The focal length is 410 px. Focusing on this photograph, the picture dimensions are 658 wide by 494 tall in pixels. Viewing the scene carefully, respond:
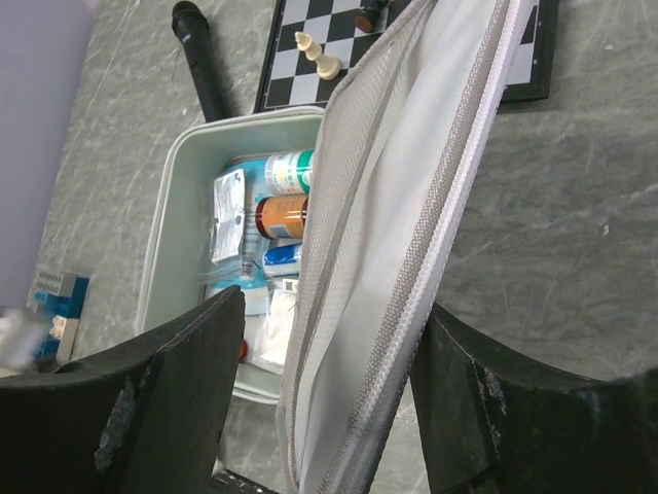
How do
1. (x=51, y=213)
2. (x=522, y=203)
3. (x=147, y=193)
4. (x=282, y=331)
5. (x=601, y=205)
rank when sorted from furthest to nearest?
(x=51, y=213), (x=147, y=193), (x=282, y=331), (x=522, y=203), (x=601, y=205)

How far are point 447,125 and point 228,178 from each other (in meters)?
0.372

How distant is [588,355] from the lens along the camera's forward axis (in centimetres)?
29.6

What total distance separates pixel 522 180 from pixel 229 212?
298 mm

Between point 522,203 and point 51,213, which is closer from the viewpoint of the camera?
point 522,203

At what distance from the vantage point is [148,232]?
0.572 metres

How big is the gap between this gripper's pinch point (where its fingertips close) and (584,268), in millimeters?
252

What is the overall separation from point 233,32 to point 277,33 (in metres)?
0.110

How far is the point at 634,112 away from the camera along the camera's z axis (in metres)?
0.310

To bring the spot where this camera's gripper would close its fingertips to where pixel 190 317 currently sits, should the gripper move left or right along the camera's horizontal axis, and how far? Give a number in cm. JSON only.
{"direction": "left", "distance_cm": 3.4}

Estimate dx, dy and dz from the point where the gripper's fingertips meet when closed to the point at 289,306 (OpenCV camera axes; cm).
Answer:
(-4.2, 4.2, 25.1)

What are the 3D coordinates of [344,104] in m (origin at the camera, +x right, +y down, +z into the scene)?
(0.006, -0.103, 0.296)

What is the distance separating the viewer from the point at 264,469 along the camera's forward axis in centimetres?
41.1

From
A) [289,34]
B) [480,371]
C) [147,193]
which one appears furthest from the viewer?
[147,193]

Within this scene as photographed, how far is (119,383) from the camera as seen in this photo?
0.066 m

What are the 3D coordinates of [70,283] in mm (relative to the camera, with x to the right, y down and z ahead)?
(-402, 58, 604)

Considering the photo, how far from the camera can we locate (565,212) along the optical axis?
32.1 cm

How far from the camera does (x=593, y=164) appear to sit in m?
0.317

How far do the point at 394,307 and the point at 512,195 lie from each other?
0.880 ft

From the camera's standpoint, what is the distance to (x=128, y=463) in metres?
0.070

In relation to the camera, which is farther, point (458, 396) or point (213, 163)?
point (213, 163)

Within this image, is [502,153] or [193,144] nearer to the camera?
[502,153]

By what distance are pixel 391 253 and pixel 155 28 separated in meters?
0.717

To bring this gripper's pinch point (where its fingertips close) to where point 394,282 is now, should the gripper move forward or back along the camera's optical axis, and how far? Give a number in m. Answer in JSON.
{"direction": "back", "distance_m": 0.028}

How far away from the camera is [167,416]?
8.3 cm

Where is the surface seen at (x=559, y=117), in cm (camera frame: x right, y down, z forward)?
(18.7, -10.7, 33.5)

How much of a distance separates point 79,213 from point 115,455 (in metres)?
0.729
